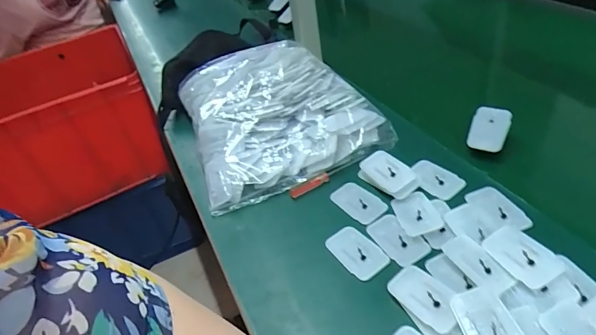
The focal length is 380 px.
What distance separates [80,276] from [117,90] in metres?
1.020

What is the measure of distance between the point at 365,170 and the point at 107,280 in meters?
0.392

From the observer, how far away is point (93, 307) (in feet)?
0.505

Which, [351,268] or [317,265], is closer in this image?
[351,268]

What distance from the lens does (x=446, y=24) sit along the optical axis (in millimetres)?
1453

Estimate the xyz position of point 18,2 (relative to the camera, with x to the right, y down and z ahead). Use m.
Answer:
(-1.006, -0.595, 1.381)

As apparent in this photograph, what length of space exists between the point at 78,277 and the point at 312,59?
1.934ft

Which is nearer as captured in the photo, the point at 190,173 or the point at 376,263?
the point at 376,263

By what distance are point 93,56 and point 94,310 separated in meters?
1.379

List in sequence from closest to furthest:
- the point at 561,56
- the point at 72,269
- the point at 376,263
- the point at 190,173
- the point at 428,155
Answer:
1. the point at 72,269
2. the point at 376,263
3. the point at 428,155
4. the point at 190,173
5. the point at 561,56

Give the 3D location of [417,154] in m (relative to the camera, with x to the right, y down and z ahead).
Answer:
(0.169, -0.018, 0.544)

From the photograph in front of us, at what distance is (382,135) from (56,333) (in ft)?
1.593

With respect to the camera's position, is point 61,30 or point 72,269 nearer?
point 72,269

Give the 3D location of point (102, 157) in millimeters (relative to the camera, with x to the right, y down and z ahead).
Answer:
(-586, -28, 1150)

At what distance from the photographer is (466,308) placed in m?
0.361

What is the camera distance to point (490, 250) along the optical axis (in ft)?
1.320

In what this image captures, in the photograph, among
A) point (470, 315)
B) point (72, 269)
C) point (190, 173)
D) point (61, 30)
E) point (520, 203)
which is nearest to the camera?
point (72, 269)

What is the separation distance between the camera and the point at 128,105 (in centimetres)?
108.9

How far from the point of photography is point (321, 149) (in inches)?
21.24

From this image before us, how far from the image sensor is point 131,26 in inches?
50.99

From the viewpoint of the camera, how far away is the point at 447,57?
163.8 cm

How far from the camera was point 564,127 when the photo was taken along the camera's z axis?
117.2 cm

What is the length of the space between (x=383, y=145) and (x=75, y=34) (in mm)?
1424
